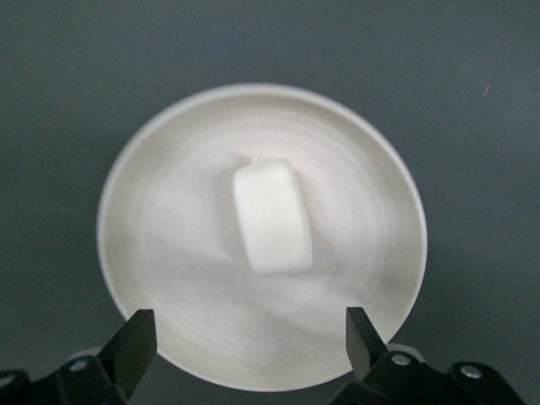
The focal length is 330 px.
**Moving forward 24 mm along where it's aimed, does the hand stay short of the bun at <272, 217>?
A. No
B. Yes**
B. Yes

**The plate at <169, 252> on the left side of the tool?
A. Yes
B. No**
A. Yes

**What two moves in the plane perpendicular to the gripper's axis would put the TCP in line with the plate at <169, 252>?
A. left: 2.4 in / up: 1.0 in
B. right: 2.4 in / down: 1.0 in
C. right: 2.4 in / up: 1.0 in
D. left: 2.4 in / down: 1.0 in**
A. left: 2.4 in / up: 1.0 in

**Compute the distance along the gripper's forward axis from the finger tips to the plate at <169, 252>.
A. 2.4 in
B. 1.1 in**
A. 2.4 in

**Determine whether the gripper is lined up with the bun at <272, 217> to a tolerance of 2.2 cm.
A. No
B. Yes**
A. No

